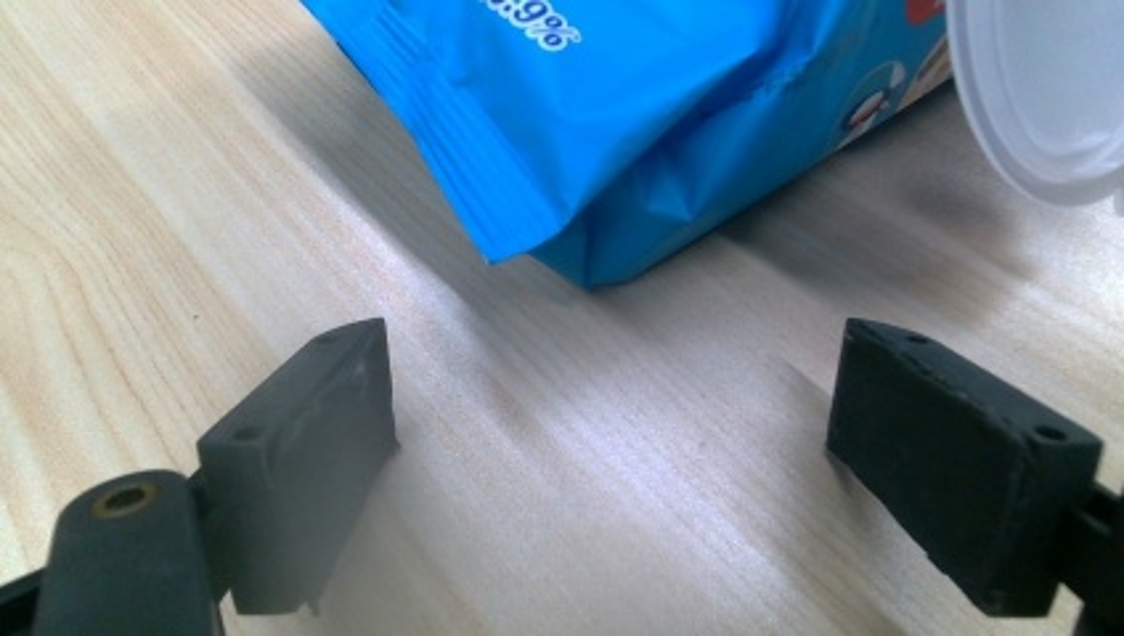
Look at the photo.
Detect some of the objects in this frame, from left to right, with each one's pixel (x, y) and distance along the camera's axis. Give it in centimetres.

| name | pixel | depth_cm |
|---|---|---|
| blue plastic snack package | [597, 141] | 8.1 |
| white plastic lid | [1040, 83] | 8.8 |

